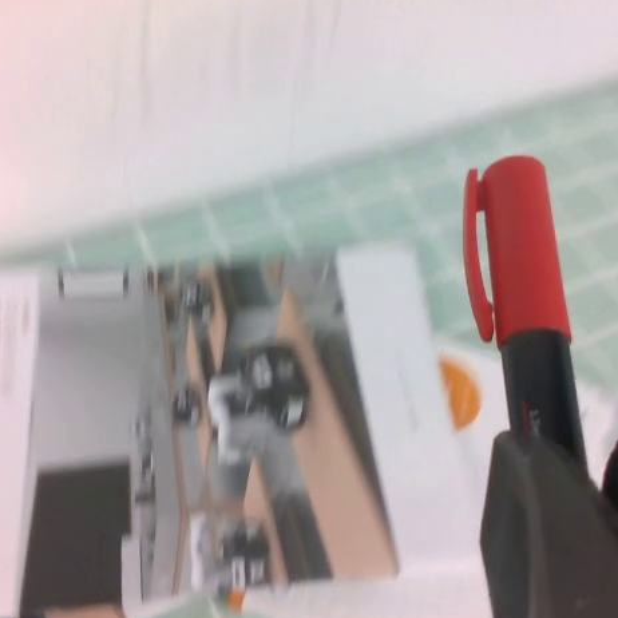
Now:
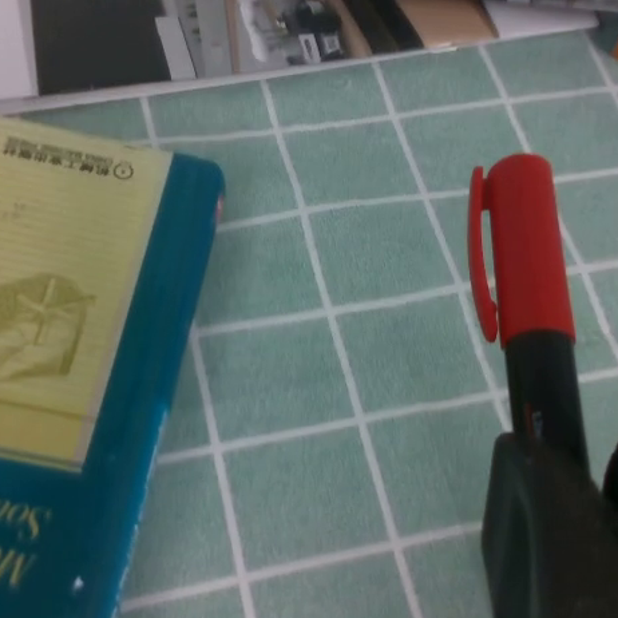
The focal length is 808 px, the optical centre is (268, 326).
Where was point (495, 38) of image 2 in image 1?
out of view
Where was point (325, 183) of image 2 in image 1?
out of view
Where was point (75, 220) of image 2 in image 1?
out of view
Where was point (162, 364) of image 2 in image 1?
out of view
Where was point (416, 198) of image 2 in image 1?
out of view
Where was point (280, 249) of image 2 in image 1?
out of view
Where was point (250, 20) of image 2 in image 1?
out of view
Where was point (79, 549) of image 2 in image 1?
out of view
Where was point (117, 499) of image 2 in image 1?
out of view
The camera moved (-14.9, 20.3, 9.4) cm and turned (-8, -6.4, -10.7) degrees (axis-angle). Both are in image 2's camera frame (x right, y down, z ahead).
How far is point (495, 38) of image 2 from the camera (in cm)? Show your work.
Same point in image 1: out of view, so can't triangulate
Estimated depth ≈ 33.7 cm
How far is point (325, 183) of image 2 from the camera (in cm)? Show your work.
Same point in image 1: out of view, so can't triangulate
Estimated depth ≈ 30.0 cm
